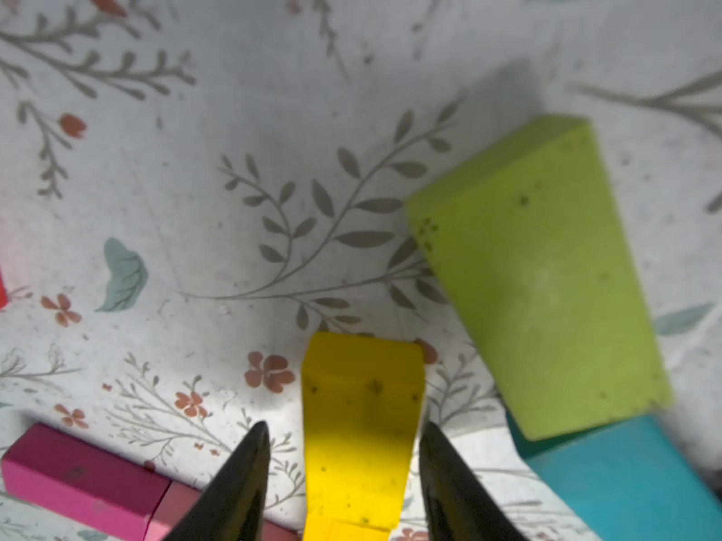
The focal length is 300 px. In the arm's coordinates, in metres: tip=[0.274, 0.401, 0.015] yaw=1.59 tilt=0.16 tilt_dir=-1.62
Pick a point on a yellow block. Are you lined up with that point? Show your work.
Yellow block: pixel (363, 411)
Where the gripper would land: (350, 437)
Offset right in the picture ≈ 0.005 m
Offset up in the picture ≈ 0.025 m
Picture right, in the arm's axes = (cos(yaw), sin(yaw)) = (cos(1.59), sin(1.59)) = (-0.019, 1.000)
Picture up, in the arm's axes = (-sin(yaw), cos(yaw)) = (-1.000, -0.019)
Move = offset right * picture right + offset up * picture up = 0.005 * (-0.019, 1.000) + 0.025 * (-1.000, -0.019) = (-0.025, 0.005) m
Goal = tip + move = (0.274, 0.401) + (-0.025, 0.005) = (0.249, 0.406) m
Length of the move = sqrt((-0.025)^2 + 0.005^2) = 0.025 m
Lined up (within 0.02 m)? 0.025 >= 0.02, so no
